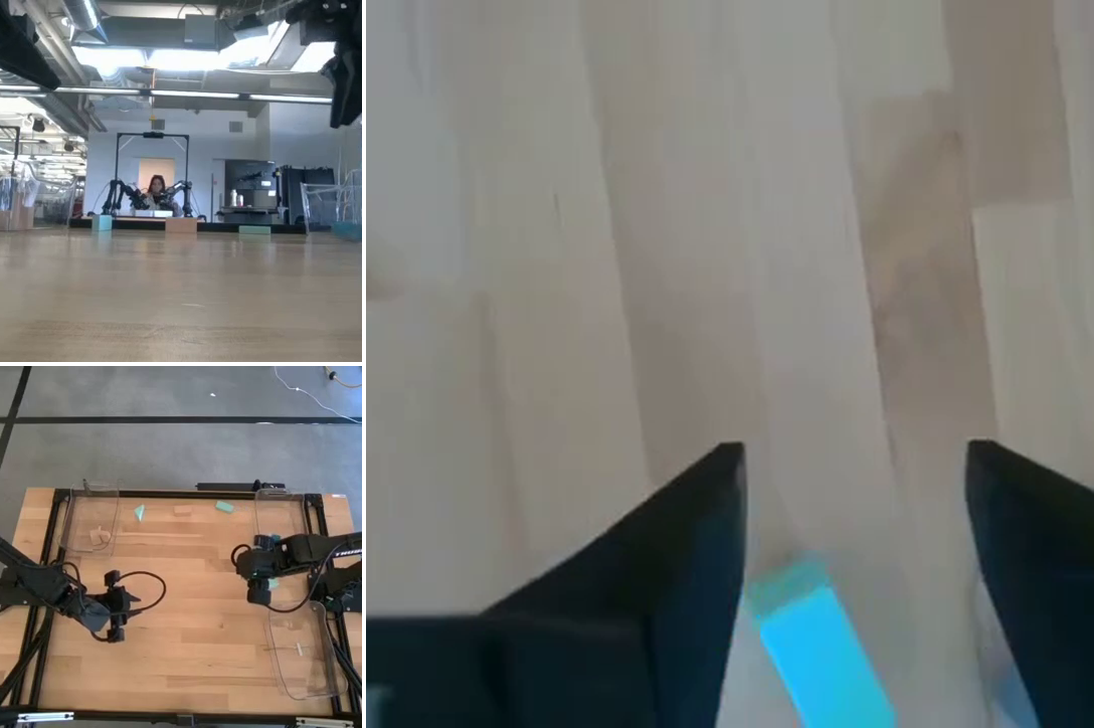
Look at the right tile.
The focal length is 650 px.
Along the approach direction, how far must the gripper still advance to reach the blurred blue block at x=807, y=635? Approx. 7.8 centimeters.
